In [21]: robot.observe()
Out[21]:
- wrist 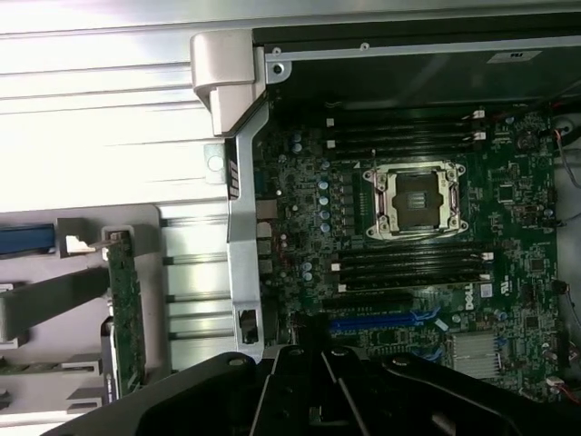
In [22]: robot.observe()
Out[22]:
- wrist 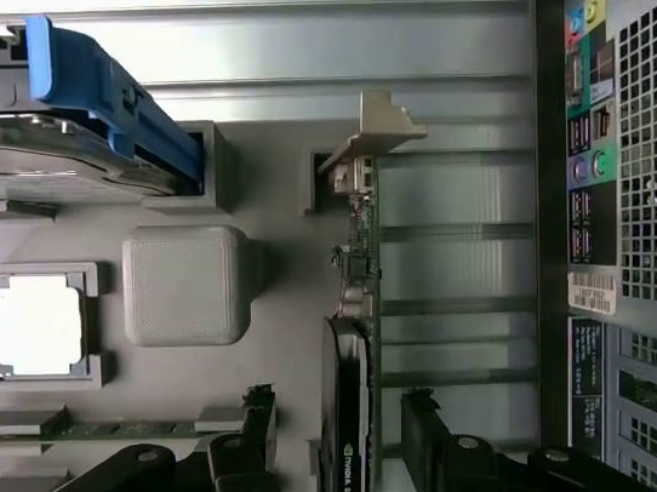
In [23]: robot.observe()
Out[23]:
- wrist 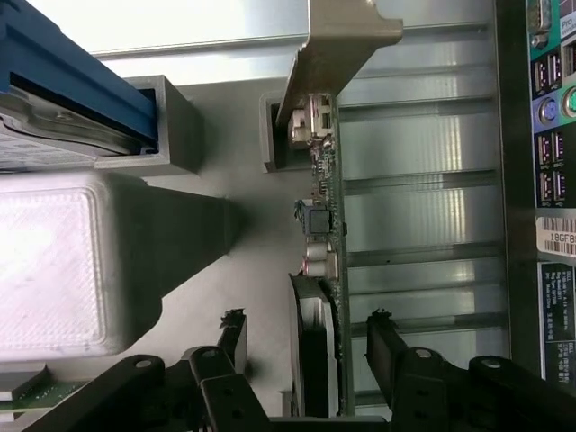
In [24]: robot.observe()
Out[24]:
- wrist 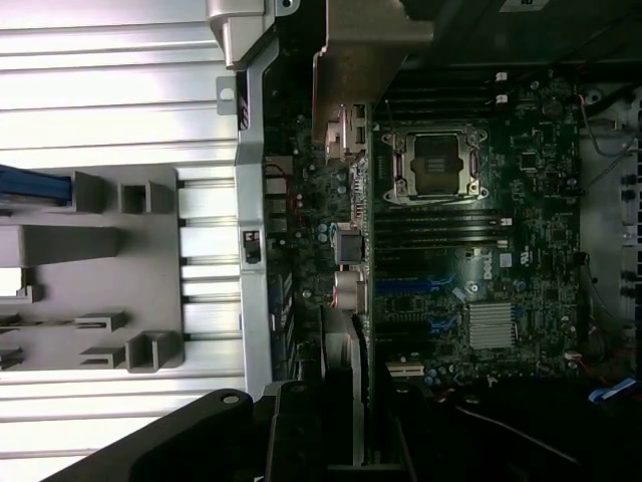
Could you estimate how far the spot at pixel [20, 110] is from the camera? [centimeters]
40.4

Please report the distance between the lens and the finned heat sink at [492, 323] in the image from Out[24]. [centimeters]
38.5

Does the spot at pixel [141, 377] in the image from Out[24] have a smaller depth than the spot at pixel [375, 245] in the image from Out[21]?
No.

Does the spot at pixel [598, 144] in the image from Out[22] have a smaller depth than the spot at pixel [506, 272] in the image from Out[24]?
Yes.

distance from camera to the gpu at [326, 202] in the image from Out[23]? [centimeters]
12.4

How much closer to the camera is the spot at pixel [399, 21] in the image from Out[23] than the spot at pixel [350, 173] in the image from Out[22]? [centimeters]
11.4

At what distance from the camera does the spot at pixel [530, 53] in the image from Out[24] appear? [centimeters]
35.2

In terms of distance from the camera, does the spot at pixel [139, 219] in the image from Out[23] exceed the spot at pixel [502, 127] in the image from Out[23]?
No.

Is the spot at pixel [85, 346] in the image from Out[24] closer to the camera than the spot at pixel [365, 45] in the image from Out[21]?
No.

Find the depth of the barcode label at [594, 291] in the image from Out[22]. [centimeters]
22.3

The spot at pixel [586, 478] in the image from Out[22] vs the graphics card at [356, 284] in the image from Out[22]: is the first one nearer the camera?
Yes.

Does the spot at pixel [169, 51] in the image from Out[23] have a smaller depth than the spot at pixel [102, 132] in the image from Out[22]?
No.

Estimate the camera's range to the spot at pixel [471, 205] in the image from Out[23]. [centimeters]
19.1

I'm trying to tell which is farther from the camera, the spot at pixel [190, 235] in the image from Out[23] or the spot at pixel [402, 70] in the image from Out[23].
spot at pixel [402, 70] in the image from Out[23]

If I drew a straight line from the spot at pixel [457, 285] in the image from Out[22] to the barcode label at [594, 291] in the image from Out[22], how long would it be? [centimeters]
6.5

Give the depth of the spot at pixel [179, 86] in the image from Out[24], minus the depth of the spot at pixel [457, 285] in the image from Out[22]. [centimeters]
14.0

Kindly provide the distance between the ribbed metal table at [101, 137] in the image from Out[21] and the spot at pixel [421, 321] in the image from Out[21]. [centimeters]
37.5

